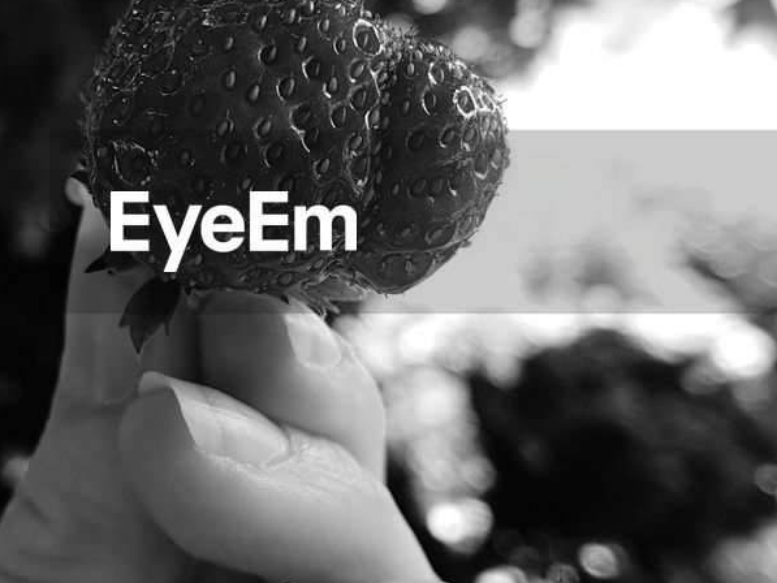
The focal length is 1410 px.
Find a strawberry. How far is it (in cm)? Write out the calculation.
Pixel: (285, 128)
Opposite edges: (89, 78), (496, 189)
Size in the image = √((496 - 89)² + (189 - 78)²) = 422 px
Physical size ≈ 4.5 cm
Distance from the camera = focal length × physical size / size in the image = 1410 × 4.5 / 422 = 15.0 cm
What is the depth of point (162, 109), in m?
0.147
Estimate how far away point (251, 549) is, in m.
0.144
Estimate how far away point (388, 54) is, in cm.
15.3
